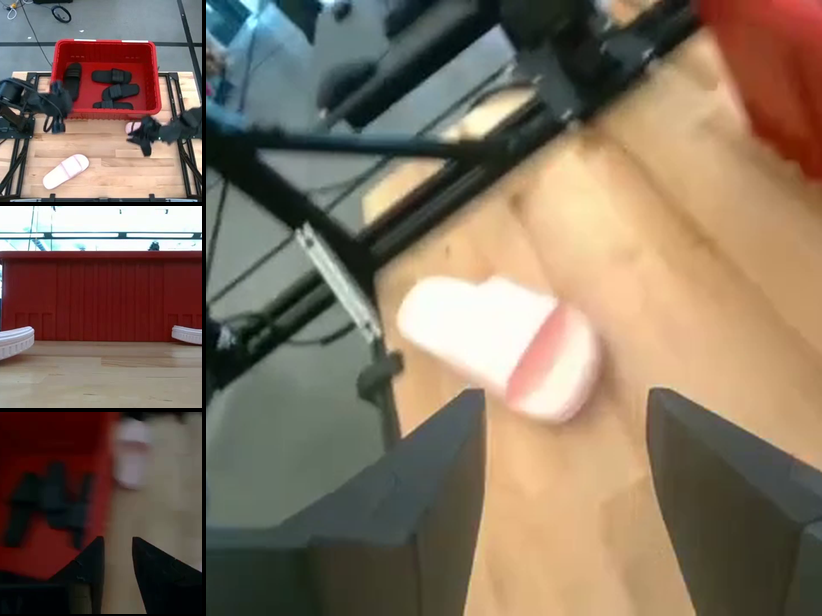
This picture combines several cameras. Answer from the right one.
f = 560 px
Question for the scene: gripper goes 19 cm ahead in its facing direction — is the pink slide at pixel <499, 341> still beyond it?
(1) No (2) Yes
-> 2
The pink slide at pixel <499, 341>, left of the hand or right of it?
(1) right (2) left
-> 2
